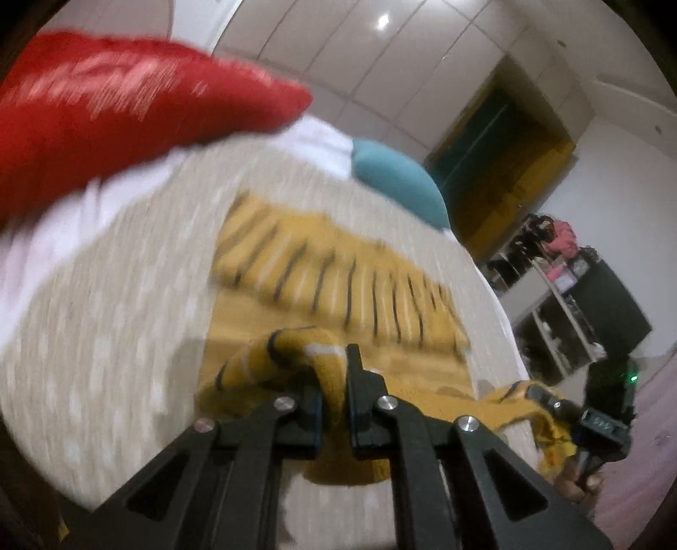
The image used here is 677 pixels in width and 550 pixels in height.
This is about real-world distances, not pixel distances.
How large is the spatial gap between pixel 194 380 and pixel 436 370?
30.1 centimetres

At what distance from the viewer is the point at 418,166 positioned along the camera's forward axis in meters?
0.87

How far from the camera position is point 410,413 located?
73 millimetres

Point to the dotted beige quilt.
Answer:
(106, 339)

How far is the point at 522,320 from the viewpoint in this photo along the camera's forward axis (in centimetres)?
159.3

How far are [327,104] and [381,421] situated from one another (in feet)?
7.14

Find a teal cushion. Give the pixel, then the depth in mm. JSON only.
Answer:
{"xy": [398, 182], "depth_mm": 789}

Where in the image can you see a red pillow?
[127,110]

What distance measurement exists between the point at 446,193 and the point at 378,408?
3442mm

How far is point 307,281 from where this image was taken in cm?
30.9

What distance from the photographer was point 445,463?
63 mm

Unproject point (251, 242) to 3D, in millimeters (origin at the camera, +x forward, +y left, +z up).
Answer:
(310, 104, 52)

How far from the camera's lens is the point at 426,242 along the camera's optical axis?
70.0 cm

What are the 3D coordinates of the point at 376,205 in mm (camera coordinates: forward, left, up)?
(656, -109, 207)

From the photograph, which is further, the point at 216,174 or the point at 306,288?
the point at 216,174

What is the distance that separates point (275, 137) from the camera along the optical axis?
0.70 m

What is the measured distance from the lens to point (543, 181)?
185.9 cm

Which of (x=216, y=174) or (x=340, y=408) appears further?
(x=216, y=174)

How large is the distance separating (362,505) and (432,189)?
36.12 inches

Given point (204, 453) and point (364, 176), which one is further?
point (364, 176)
